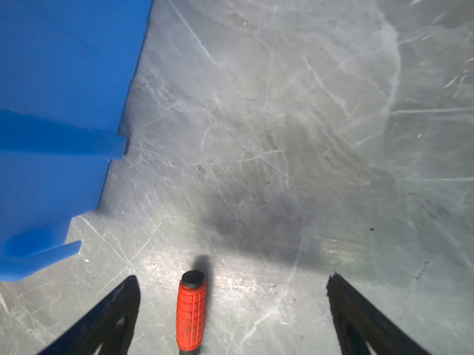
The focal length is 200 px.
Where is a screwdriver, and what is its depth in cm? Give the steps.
Pixel: (191, 310)
Edges: (176, 311), (206, 313)
Size in pixels = √((206 − 176)² + (313 − 311)²) = 30 px
Actual size ≈ 1.9 cm
Depth = focal length × actual size ÷ size in pixels = 200 × 1.9 ÷ 30 = 12.7 cm
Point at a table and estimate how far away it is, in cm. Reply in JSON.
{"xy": [295, 154], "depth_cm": 13.0}
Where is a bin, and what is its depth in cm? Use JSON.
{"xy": [33, 138], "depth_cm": 8.4}
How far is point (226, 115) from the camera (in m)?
0.136
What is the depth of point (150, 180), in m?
0.143
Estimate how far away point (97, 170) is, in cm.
13.6
